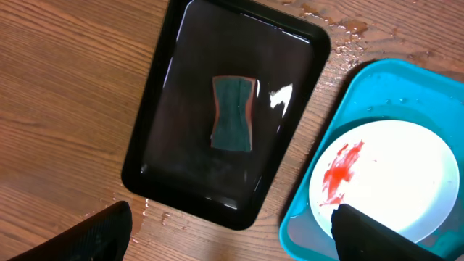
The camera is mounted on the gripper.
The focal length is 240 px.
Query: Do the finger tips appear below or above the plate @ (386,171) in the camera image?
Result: Below
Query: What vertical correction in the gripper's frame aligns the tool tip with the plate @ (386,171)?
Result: 11.8 cm down
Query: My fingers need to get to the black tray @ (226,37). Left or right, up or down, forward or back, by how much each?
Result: 0.8 cm to the left; 4.8 cm up; 24.7 cm forward
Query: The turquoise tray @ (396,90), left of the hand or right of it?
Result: Right
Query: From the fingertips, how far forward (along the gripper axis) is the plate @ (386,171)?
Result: 19.3 cm
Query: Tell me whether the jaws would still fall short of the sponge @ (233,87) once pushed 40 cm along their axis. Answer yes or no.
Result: No
